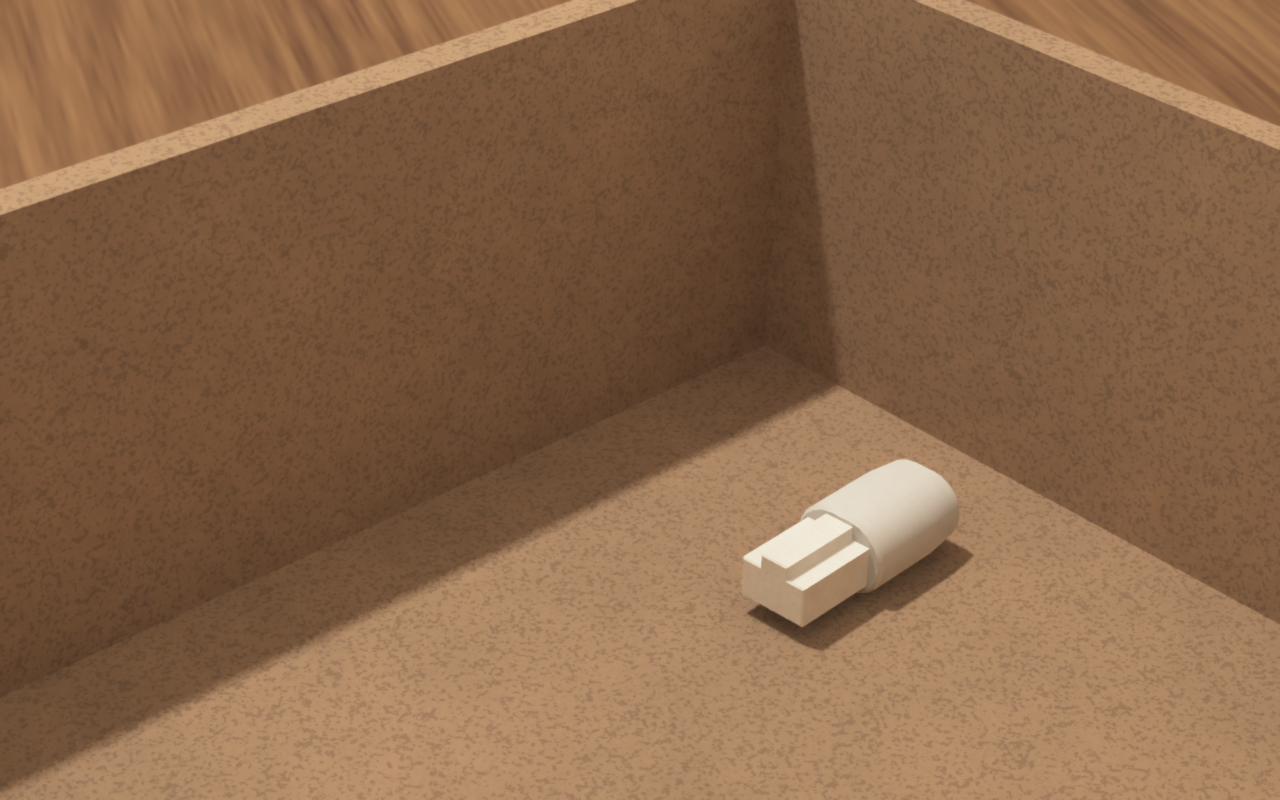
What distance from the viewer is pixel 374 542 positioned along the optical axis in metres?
0.402

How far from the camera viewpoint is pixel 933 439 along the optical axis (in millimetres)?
431

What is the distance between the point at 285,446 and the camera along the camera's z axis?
1.265 ft

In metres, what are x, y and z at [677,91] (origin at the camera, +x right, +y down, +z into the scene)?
(0.006, -0.048, 0.414)

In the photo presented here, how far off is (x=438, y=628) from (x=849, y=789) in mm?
66

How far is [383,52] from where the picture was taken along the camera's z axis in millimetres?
564

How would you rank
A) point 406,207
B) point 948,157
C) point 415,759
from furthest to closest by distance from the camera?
point 948,157, point 406,207, point 415,759

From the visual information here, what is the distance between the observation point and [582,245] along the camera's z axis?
1.354 ft

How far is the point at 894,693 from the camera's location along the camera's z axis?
37.3 cm

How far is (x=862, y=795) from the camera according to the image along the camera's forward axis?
354 mm

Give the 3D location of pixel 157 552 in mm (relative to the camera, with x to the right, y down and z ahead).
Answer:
(-68, 22, 376)

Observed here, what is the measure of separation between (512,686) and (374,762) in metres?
0.025

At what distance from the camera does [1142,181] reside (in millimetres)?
381

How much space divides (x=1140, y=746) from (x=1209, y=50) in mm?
252

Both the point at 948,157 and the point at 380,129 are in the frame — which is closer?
the point at 380,129

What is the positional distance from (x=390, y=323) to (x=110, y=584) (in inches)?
2.19

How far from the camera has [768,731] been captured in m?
0.365

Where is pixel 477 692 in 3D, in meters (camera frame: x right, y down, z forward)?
(-0.023, 0.041, 0.371)

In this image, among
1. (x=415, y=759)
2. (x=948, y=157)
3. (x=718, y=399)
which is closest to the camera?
(x=415, y=759)

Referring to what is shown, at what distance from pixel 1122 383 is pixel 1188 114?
0.046m

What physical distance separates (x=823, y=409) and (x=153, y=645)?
4.76 inches
